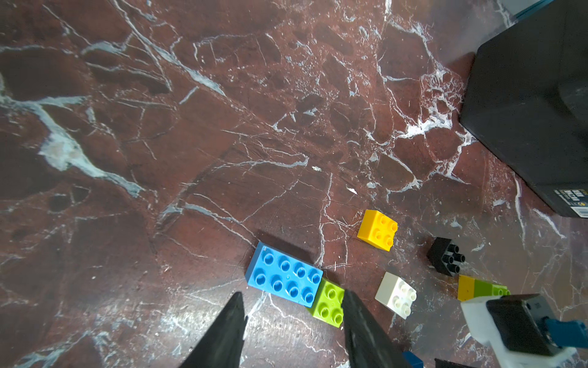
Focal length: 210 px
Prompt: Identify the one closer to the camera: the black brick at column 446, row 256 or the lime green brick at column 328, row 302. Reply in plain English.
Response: The nearer to the camera, of the black brick at column 446, row 256 and the lime green brick at column 328, row 302, is the lime green brick.

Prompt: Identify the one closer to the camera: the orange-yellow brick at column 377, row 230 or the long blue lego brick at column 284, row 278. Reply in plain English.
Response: The nearer to the camera, of the orange-yellow brick at column 377, row 230 and the long blue lego brick at column 284, row 278, is the long blue lego brick.

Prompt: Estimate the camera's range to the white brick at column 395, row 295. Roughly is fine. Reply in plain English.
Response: The white brick at column 395, row 295 appears at a camera distance of 22 cm.

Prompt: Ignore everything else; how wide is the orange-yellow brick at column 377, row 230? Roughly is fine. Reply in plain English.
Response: The breadth of the orange-yellow brick at column 377, row 230 is about 4 cm.

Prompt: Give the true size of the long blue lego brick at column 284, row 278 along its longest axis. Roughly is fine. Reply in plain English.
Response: At its longest, the long blue lego brick at column 284, row 278 measures roughly 7 cm.

